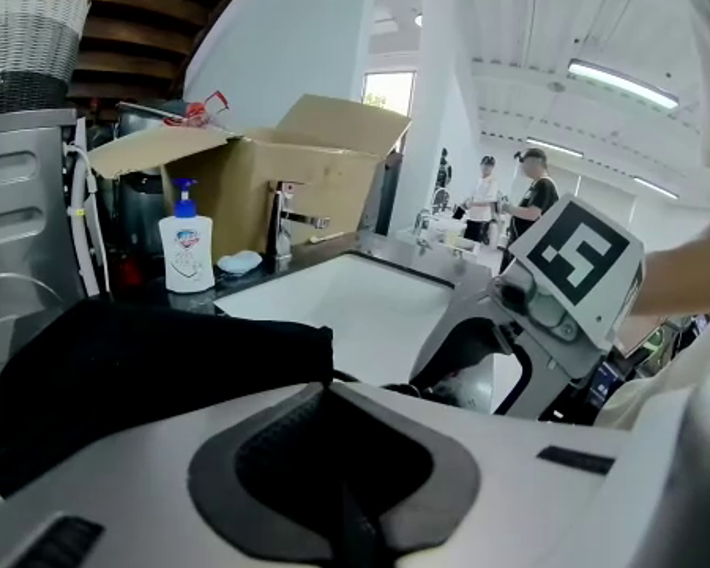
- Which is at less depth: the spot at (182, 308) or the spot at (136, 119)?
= spot at (182, 308)
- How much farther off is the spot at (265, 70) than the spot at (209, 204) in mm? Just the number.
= 539
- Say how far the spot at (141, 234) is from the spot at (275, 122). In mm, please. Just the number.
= 964
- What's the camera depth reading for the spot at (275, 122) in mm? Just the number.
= 1102
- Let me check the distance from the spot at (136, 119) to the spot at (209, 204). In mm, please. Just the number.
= 1047
